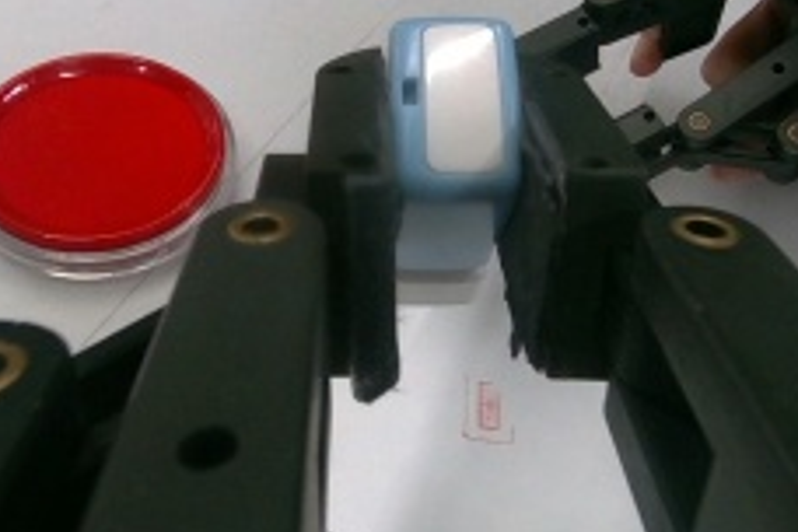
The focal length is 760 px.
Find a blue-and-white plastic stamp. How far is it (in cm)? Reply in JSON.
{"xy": [453, 54], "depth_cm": 10.1}
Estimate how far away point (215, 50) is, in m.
0.28
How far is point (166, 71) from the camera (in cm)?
24.8
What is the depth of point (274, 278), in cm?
7.1
